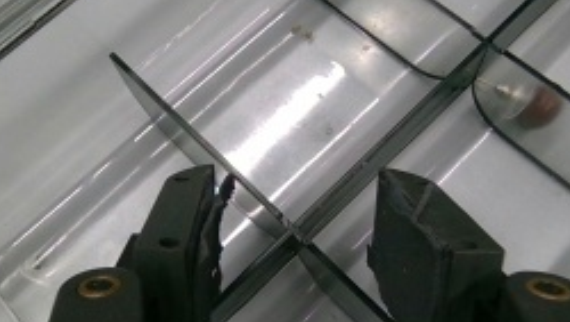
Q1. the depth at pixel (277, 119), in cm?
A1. 13.4cm

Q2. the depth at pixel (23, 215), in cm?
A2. 12.7cm

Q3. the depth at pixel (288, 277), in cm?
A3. 11.6cm

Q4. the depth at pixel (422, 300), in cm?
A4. 6.7cm

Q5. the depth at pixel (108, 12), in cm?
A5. 15.2cm

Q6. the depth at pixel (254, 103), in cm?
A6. 13.6cm

